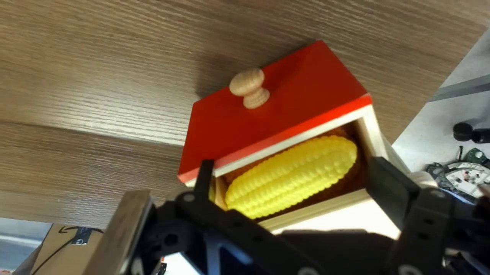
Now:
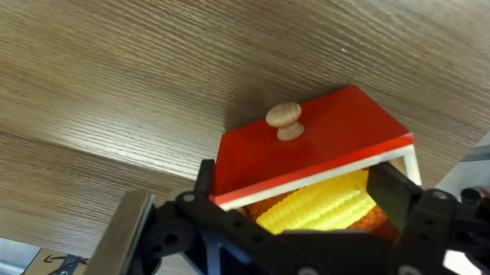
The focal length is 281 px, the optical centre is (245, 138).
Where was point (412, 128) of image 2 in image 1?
[380, 69]
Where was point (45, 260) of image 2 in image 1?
[60, 231]
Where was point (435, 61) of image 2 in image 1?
out of view
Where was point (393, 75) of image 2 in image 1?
[356, 12]
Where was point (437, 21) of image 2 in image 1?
out of view
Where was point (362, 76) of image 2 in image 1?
[323, 16]
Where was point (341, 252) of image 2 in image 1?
on the gripper
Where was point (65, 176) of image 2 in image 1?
[38, 153]
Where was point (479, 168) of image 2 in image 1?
[470, 101]
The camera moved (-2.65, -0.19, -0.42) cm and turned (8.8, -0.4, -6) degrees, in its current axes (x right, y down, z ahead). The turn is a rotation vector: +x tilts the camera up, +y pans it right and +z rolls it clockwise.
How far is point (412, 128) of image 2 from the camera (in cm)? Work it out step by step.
In image 1: (380, 69)
Lens distortion: small
Corrected for the turn = (380, 69) rotated by (-8.8, 0.4, 6) degrees = (384, 127)
Disparity in x = 384 - 412 = -28 px
Pixels from centre = 384 - 245 = 139 px
Depth = (focal length * move right - pixels from centre * move ahead) / disparity = (281 * (-2.65) - 139 * (-0.42)) / (-28) = (-744.65 - (-58.38)) / (-28) = -686.27 / (-28) = 24.5 cm
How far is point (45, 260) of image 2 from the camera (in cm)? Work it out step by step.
In image 1: (60, 231)
Lens distortion: small
Corrected for the turn = (60, 231) rotated by (-8.8, 0.4, 6) degrees = (40, 260)
Disparity in x = 40 - 45 = -5 px, too small to triangulate
Estimated depth: about 144.0 cm
